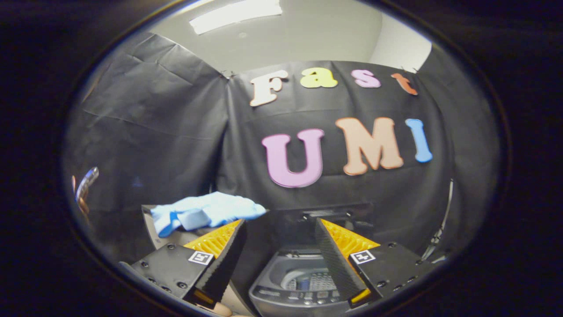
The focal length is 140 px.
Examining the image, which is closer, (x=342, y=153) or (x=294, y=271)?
(x=294, y=271)

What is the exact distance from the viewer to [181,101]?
1.699 feet

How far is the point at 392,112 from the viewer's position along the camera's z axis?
0.596 m

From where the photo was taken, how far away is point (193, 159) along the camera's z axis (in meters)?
0.596

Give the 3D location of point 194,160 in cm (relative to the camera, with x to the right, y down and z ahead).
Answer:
(-43.5, -2.1, 59.9)

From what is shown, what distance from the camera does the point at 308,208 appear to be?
0.459 metres

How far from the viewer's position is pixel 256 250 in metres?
0.370

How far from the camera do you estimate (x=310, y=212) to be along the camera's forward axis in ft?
1.487

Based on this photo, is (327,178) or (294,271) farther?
(327,178)

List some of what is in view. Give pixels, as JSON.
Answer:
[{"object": "pale tabletop", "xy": [169, 238]}, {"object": "drum", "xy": [310, 279]}, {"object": "clothes", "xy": [206, 211]}, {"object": "washing machine", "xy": [290, 288]}]

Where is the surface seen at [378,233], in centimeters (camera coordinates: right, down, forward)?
(47.4, 40.2, 53.4)

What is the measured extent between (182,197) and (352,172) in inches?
31.28

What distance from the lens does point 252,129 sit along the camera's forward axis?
0.748 m

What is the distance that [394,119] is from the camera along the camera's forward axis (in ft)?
1.937

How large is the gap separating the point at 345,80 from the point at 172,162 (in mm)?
1051

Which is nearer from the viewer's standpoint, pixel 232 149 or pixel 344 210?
pixel 344 210

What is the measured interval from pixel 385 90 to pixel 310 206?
35.75 inches

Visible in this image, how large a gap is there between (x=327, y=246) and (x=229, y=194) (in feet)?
2.271
